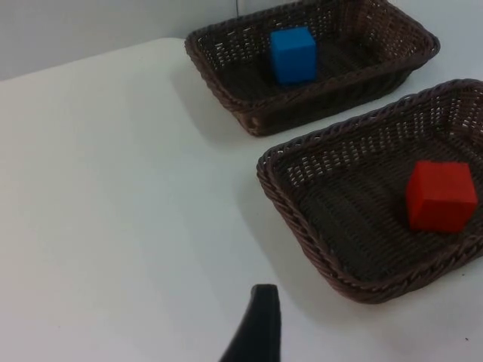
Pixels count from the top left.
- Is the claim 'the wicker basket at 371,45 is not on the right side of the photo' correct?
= no
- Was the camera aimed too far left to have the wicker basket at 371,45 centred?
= yes
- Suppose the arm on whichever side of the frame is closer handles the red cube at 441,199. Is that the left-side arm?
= no
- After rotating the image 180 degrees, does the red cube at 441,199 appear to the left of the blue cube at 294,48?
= yes
